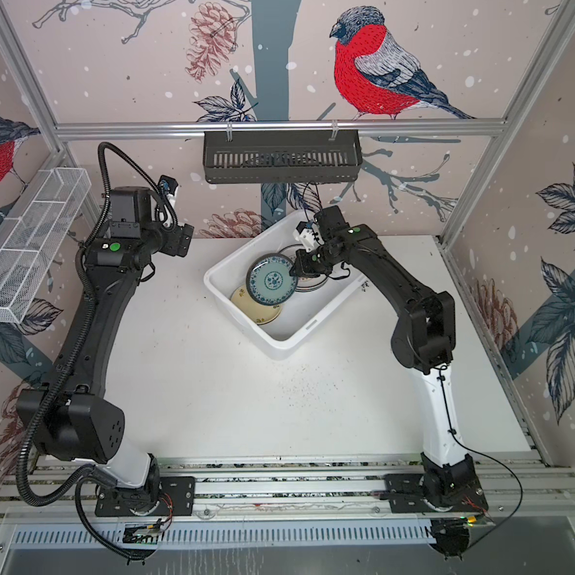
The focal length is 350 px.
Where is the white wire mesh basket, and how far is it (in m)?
(10, 284), 0.725 m
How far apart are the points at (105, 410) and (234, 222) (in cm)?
85.8
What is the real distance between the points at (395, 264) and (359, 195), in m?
0.534
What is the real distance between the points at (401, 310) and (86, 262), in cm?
50.5
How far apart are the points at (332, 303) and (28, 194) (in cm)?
78.2
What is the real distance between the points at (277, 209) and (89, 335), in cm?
83.2
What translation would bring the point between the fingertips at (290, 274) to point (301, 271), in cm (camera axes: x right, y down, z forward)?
1.9, -0.8, -11.2
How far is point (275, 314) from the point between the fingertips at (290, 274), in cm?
12.8
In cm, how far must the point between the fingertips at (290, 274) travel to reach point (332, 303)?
14.8
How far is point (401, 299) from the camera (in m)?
0.615
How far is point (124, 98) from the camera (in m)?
0.903
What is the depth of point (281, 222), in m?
1.088
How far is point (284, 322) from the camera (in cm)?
101.1
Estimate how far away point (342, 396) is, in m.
0.892
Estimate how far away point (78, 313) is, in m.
0.482
